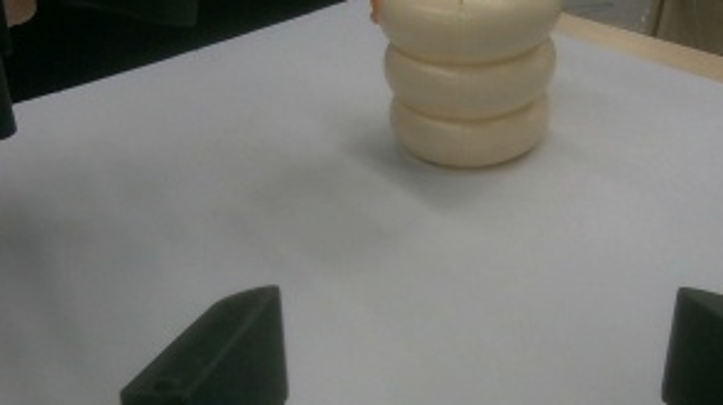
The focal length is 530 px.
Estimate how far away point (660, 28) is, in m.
1.47
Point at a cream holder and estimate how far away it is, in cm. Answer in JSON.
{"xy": [471, 52], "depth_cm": 27.1}
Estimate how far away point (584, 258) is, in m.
0.26
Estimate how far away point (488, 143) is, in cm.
30.7
